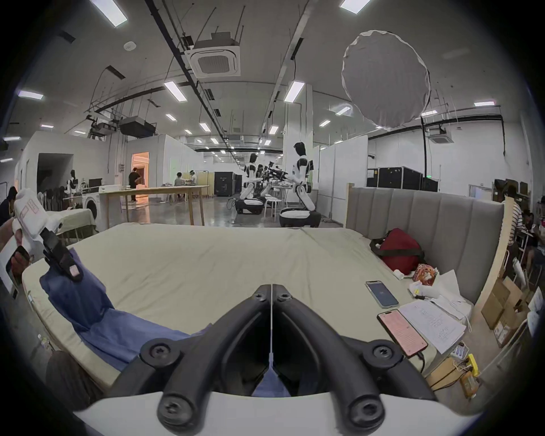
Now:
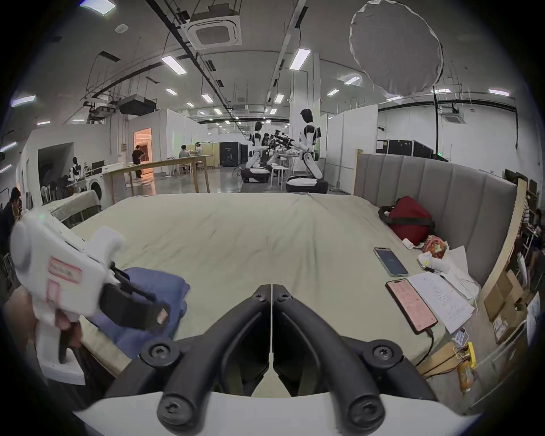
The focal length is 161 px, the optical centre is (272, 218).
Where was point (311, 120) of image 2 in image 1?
[304, 153]
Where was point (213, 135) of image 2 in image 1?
[208, 164]
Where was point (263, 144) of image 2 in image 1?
[257, 176]
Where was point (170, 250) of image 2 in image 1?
[170, 284]
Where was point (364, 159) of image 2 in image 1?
[355, 193]
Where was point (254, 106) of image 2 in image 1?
[249, 137]
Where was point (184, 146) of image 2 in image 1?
[179, 174]
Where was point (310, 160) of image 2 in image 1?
[303, 192]
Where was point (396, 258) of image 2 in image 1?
[387, 290]
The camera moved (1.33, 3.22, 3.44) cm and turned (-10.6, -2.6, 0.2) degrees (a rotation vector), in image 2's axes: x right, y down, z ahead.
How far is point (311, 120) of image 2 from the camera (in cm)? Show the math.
In image 1: (304, 153)
Lens distortion: too large to triangulate
Depth ≈ 227.9 cm
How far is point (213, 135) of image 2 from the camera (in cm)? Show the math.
In image 1: (208, 164)
Lens distortion: too large to triangulate
Depth ≈ 702.4 cm
